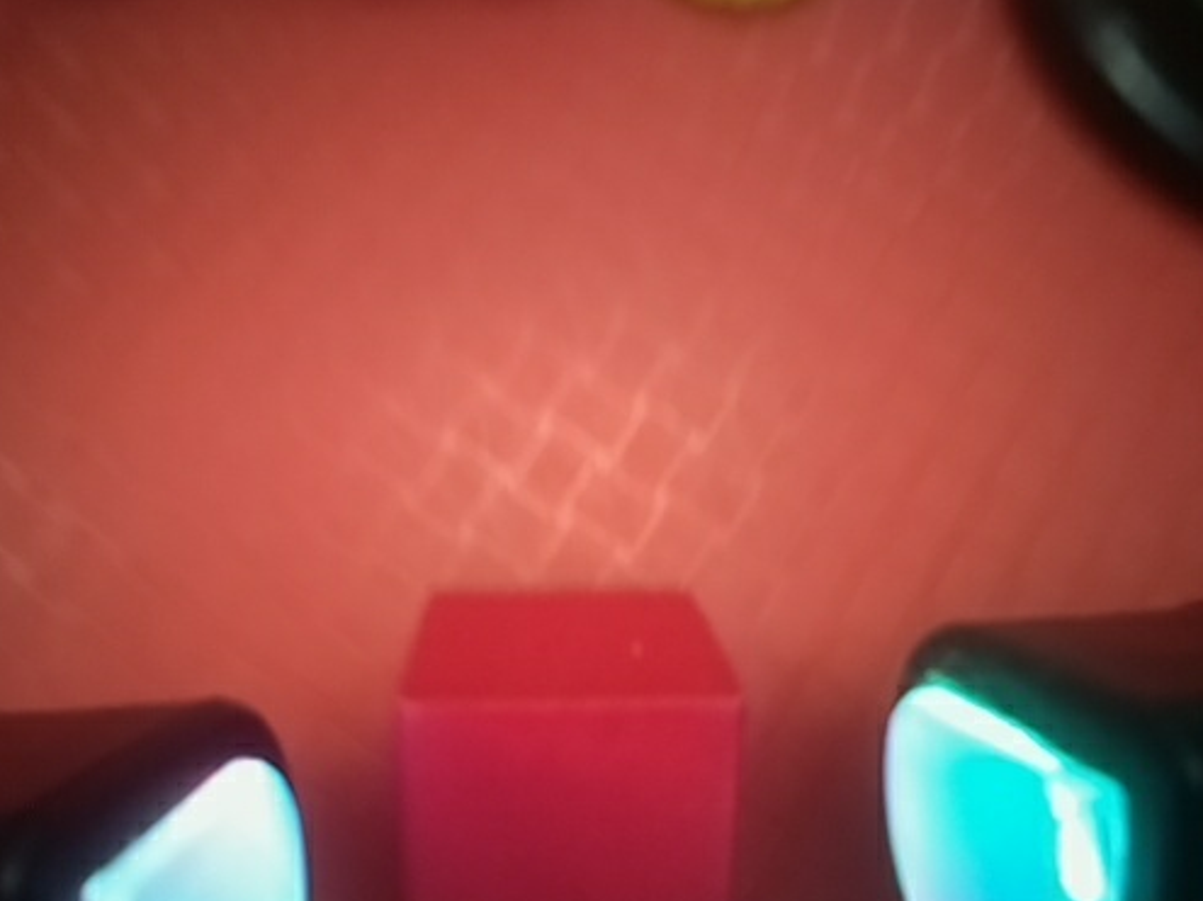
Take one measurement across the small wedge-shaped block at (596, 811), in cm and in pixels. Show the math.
Physical size ≈ 2.8 cm
Endpoints: (399, 811), (735, 811)
Apparent size = 735 − 399 = 336 px
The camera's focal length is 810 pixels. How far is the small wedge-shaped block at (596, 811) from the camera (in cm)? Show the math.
Distance = focal length × physical size / apparent size = 810 × 2.8 / 336 = 6.8 cm
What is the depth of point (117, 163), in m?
0.103
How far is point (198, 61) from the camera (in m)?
0.108
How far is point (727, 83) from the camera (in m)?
0.113
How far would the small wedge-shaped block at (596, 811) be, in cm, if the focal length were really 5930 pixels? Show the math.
Distance = focal length × physical size / apparent size = 5930 × 2.8 / 336 = 49.4 cm
